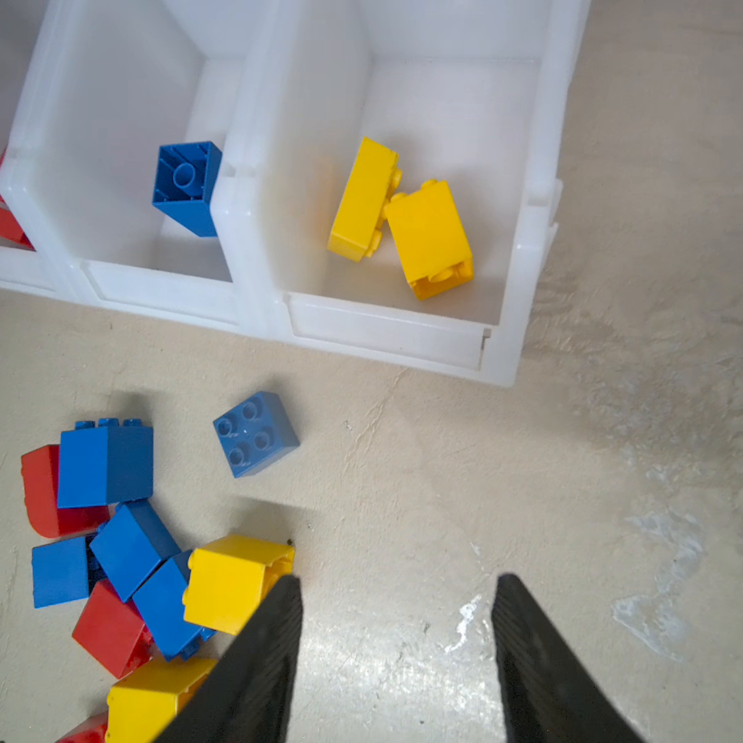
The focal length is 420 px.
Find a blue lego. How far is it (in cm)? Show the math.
Pixel: (254, 429)
Opposite edges: (222, 448), (287, 418)
Size in pixels = sqrt((287 - 222)^2 + (448 - 418)^2) = 72 px
True size ≈ 3.7 cm
Distance from the camera = focal length * true size / size in pixels = 420 * 3.7 / 72 = 21.6 cm
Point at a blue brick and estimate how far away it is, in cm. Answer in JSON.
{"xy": [105, 455], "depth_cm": 22.9}
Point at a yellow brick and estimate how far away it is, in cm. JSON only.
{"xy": [374, 181], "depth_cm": 20.7}
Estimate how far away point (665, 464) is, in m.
0.194
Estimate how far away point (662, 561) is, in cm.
18.9
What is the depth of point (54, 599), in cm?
24.1
